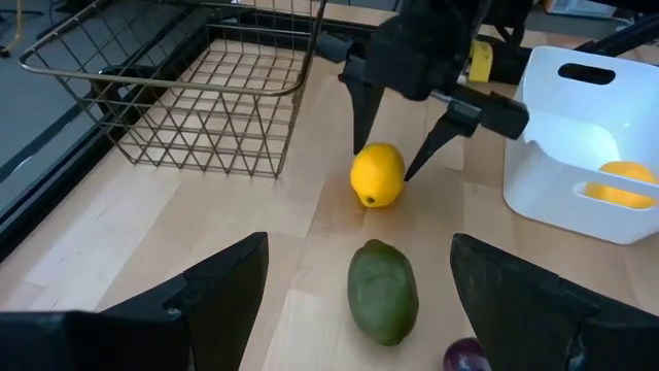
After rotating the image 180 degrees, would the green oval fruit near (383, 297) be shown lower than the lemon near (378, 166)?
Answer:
No
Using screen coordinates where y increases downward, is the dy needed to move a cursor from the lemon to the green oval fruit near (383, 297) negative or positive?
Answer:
Positive
